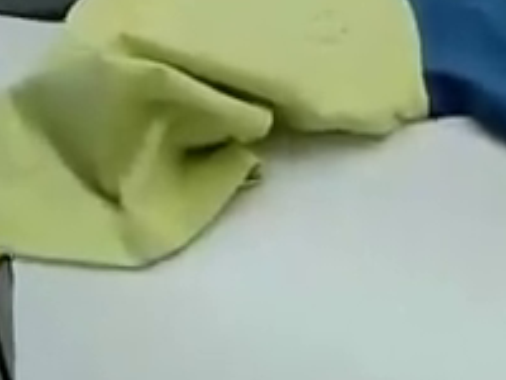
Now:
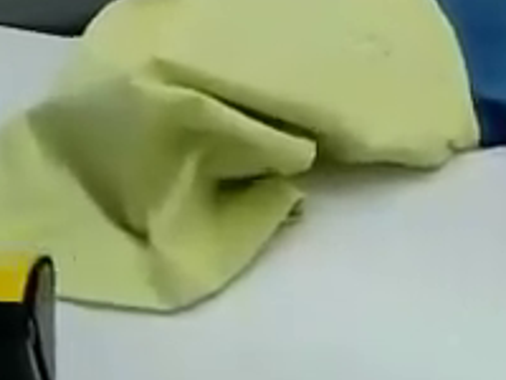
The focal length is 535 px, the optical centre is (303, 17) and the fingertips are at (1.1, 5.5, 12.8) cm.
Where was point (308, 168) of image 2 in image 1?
[264, 135]
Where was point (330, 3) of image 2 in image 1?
out of view
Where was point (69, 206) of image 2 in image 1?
[48, 175]
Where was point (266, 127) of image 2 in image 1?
[227, 97]
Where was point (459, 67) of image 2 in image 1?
[414, 44]
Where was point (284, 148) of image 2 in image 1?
[243, 116]
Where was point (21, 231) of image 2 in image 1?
[4, 200]
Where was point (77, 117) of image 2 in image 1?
[54, 93]
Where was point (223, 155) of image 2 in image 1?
[188, 124]
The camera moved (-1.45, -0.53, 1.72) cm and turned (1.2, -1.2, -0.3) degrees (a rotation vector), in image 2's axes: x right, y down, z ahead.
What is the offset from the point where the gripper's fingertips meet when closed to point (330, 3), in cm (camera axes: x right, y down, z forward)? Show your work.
Same point in image 1: out of view, so can't triangulate
Depth by eye: about 36.9 cm
Right of the camera = (x - centre x) * depth / focal length = (330 - 303) * 36.9 / 535 = 1.9 cm
Down from the camera = (y - centre y) * depth / focal length = (3 - 17) * 36.9 / 535 = -1.0 cm
Offset = (right, down, depth) - fingertips = (1.9, -1.0, 36.9) - (1.1, 5.5, 12.8) = (0.8, -6.5, 24.1) cm
Between the fingers? no
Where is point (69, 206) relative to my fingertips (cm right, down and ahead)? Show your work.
Same point in image 1: (48, 175)
Lens distortion: too large to triangulate
Depth by eye: about 23.8 cm
Right of the camera: about -11.7 cm
Down from the camera: about 9.5 cm
Offset = (right, down, depth) - fingertips = (-11.7, 9.5, 23.8) - (1.1, 5.5, 12.8) = (-12.8, 4.0, 11.0) cm
Between the fingers? no
